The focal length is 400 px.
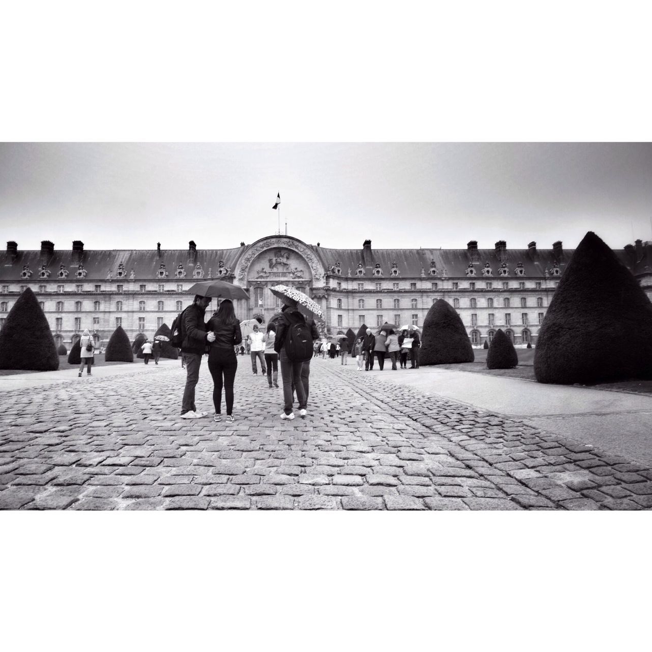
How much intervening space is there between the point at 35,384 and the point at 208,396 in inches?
119

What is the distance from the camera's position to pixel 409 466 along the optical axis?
3.61 m

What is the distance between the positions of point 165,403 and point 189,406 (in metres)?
1.52

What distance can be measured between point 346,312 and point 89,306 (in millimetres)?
33606

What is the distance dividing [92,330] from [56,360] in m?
48.1

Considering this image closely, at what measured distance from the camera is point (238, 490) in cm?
303

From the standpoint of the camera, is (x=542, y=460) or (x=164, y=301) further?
(x=164, y=301)

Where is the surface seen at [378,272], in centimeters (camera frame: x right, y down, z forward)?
(771, -785, 5791)

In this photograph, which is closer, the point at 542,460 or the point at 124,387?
the point at 542,460

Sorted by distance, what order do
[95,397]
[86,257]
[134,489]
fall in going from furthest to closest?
[86,257] > [95,397] > [134,489]

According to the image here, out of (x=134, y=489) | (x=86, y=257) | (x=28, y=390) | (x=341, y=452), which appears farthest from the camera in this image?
(x=86, y=257)

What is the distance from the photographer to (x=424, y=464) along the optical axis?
3664 mm

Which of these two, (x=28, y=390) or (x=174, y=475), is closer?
(x=174, y=475)

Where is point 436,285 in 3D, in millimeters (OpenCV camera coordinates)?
(14828, -5491, 53135)

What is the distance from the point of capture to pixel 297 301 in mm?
5664

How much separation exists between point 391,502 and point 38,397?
247 inches

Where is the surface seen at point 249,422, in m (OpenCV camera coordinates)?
(-1.07, 1.36, 5.58)

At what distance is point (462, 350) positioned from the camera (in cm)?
1660

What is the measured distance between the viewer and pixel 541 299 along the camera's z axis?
9.63 meters

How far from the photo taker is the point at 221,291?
4.93m

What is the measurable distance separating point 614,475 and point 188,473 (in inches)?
135

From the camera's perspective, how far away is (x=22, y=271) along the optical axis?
7.79m

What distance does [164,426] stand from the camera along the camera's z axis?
517cm
